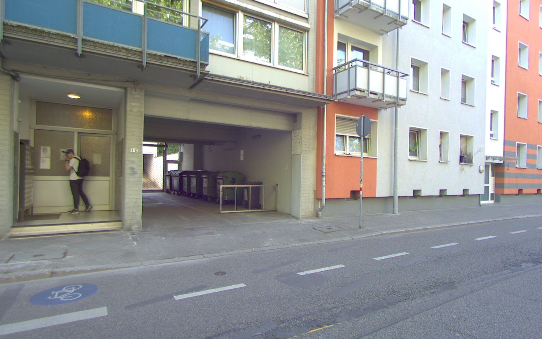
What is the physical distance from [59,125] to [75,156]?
1.11 m

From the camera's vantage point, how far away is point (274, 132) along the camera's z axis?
11.8m

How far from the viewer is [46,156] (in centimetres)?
858

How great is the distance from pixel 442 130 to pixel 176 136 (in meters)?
12.2

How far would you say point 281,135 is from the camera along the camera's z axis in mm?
11279

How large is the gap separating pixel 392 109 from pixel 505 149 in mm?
9688

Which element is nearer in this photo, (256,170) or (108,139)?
(108,139)

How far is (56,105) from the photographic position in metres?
8.76

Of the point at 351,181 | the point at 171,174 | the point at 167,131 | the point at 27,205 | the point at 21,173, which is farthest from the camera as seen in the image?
the point at 171,174

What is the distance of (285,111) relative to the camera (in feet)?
34.4

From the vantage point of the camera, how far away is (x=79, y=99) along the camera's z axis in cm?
873

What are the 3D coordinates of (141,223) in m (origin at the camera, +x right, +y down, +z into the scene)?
(-3.34, 1.34, 7.87)

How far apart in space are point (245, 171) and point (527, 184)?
17.3m

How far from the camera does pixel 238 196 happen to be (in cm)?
1354

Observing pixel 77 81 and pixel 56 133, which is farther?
pixel 56 133

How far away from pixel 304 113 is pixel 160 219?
5486 mm

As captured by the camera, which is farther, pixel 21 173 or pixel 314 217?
pixel 314 217

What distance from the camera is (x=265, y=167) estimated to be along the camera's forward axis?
12279 mm

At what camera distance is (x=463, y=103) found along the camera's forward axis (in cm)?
1489

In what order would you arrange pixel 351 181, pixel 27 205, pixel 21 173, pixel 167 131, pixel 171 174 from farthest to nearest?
1. pixel 171 174
2. pixel 167 131
3. pixel 351 181
4. pixel 27 205
5. pixel 21 173

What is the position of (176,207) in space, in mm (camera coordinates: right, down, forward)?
(-3463, 1348, 11202)

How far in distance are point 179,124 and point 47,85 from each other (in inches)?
236

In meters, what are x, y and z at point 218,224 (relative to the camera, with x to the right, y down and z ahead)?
(-1.45, 1.44, 8.40)
